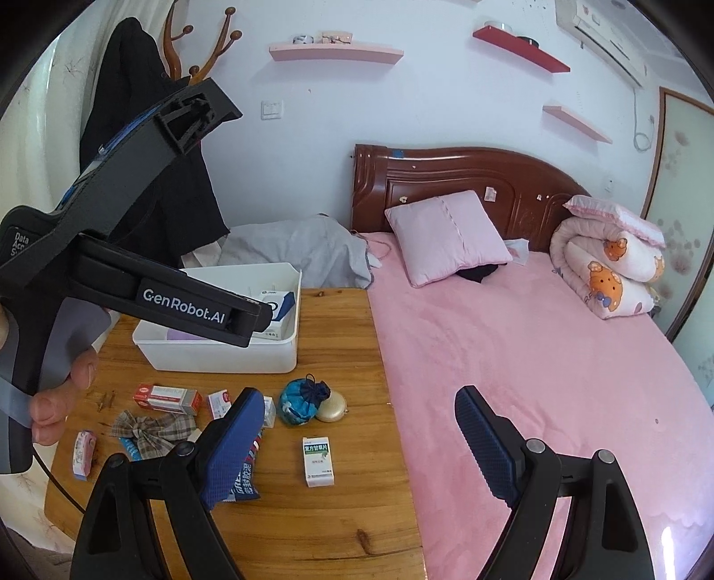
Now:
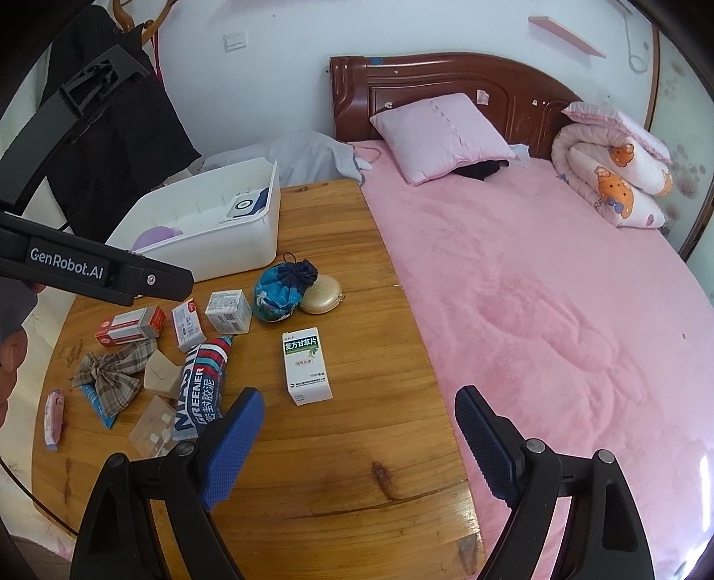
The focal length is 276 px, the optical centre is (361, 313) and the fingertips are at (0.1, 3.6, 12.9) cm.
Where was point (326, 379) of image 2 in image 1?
[332, 473]
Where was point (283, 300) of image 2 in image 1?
[304, 412]
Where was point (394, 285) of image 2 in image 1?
[387, 403]
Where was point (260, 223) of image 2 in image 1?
[288, 345]
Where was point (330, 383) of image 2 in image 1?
[333, 474]
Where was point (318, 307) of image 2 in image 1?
[328, 417]
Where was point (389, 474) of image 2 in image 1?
[368, 538]
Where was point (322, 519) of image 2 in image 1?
[320, 562]
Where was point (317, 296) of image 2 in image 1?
[328, 409]
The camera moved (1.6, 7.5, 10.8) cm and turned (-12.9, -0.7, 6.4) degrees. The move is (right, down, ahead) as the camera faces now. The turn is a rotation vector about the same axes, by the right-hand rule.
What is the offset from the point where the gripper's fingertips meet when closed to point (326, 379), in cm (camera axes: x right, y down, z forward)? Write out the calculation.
Same point in image 1: (332, 473)
Lens distortion: significant, but it mostly cancels in the depth
Corrected for the turn = (332, 473) rotated by (12.9, 0.7, -6.4) degrees = (351, 400)
Disparity in x = 351 - 326 = 25 px
Pixels from centre = 351 - 361 = -10 px
Depth = (focal length · move right - pixels from centre · move ahead) / disparity = (276 · 1.6 - (-10) · 10.8) / 25 = (441.6 - (-108)) / 25 = 549.6 / 25 = 22.0 cm
Right of the camera ≈ -2.9 cm
Down from the camera ≈ 5.4 cm
Offset = (right, down, depth) - fingertips = (-2.9, 5.4, 22.0) - (0.1, 3.6, 12.9) = (-3.0, 1.8, 9.1) cm
Would the fingertips close on that exact spot? no
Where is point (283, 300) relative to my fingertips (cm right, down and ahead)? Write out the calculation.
Same point in image 1: (304, 412)
Lens distortion: too large to triangulate
Depth by eye ≈ 27.3 cm
Right of the camera ≈ -8.0 cm
Down from the camera ≈ -1.4 cm
Offset = (right, down, depth) - fingertips = (-8.0, -1.4, 27.3) - (0.1, 3.6, 12.9) = (-8.1, -5.0, 14.4) cm
Would the fingertips close on that exact spot? no
